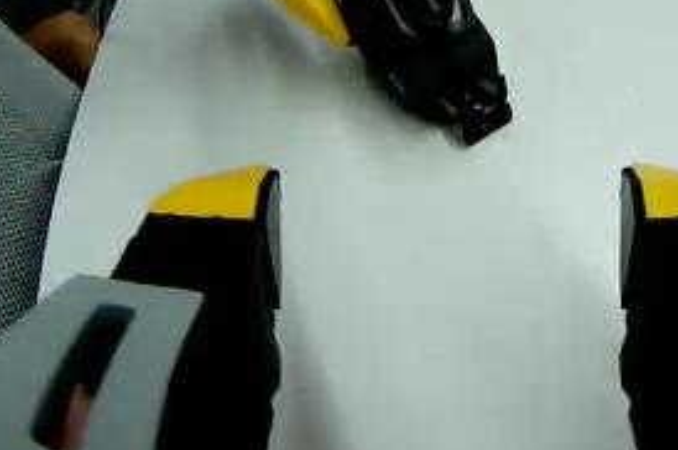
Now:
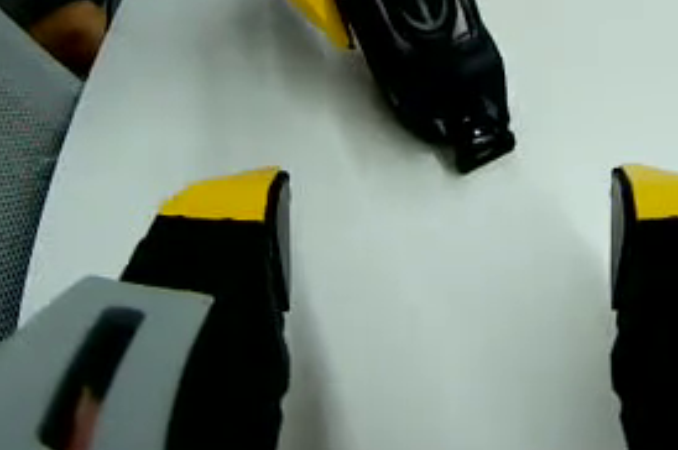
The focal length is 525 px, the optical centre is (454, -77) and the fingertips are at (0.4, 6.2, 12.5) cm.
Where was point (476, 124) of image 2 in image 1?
[476, 100]
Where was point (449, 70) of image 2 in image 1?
[446, 54]
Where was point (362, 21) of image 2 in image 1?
[359, 18]
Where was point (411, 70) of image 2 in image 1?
[415, 55]
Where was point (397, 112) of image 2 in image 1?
[398, 96]
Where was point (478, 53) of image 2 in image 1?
[472, 37]
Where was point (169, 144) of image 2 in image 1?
[168, 144]
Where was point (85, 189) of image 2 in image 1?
[90, 189]
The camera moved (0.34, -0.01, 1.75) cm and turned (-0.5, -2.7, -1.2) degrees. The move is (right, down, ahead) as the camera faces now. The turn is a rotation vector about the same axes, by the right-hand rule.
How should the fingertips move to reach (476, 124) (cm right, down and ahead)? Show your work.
Same point in image 1: (476, 100)
Lens distortion: too large to triangulate
Depth by eye ≈ 17.6 cm
Right of the camera ≈ 0.8 cm
Down from the camera ≈ 7.1 cm
Offset = (right, down, depth) − fingertips = (0.8, 7.1, 17.6) − (0.4, 6.2, 12.5) = (0.4, 0.9, 5.1) cm
If I closed now, would that point be between the fingertips? no
